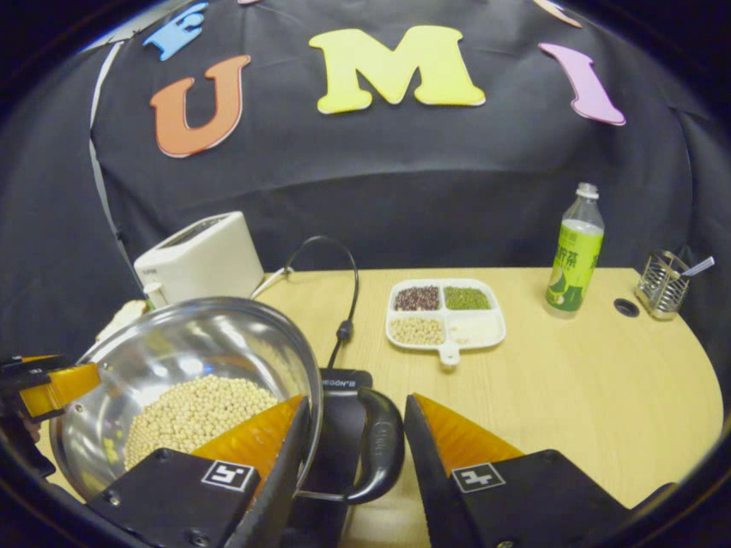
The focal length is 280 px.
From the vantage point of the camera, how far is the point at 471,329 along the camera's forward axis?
12.75 inches

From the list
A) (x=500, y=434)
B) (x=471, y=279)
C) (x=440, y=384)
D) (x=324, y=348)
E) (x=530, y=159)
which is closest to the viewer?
(x=500, y=434)

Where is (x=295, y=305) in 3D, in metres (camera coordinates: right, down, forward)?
(-0.113, 0.058, 0.433)

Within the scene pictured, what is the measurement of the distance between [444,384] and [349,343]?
0.136 meters

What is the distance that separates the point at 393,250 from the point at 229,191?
0.422m

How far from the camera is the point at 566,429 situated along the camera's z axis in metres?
0.174

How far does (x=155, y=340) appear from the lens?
0.210 m

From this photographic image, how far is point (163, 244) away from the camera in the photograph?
0.345 metres

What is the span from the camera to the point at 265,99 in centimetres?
46.5

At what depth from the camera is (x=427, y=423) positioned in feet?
0.343

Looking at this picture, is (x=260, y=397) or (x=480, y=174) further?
(x=480, y=174)

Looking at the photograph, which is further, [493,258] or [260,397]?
[493,258]

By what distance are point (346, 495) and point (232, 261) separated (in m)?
0.421

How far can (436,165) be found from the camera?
51.8cm

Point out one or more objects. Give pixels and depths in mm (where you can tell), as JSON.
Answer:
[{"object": "black induction cooktop", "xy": [338, 416]}, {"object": "wire holder", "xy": [664, 283]}, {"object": "pot", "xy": [192, 347], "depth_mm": 225}, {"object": "green bottle", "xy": [574, 253], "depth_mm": 280}, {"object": "black cable", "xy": [345, 331]}]

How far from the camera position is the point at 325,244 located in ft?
2.066

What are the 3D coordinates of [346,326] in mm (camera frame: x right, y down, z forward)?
(-25, 78, 354)

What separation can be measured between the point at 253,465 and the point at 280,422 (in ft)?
0.124
